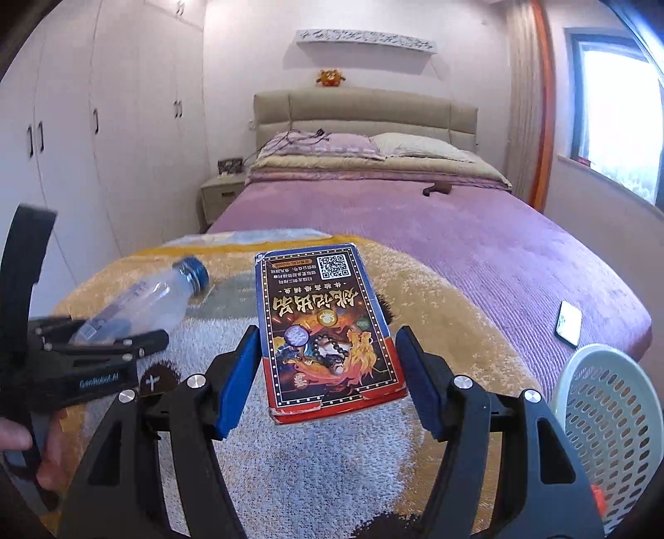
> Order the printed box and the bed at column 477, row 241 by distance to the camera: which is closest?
In the comparison between the printed box and the bed, the closer to the camera is the printed box.
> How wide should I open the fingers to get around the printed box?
In reality, the printed box is 58 millimeters wide.
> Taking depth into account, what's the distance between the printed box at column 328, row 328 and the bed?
Taking depth into account, the printed box and the bed are 841 millimeters apart.
